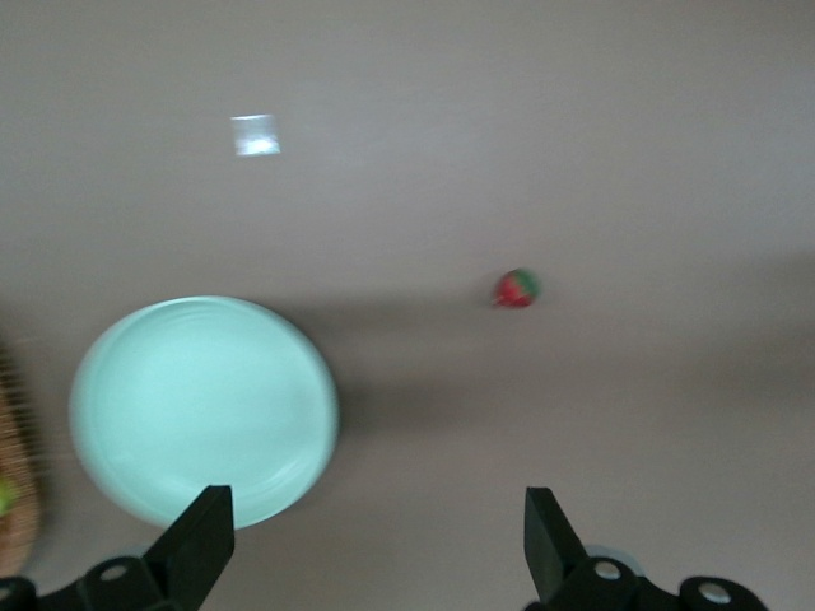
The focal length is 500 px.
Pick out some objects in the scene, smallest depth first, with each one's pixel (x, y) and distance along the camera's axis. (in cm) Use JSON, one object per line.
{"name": "brown wicker basket", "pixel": [19, 526], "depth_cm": 38.7}
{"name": "red strawberry", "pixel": [517, 288], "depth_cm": 40.2}
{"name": "turquoise plate", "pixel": [178, 397], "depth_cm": 40.6}

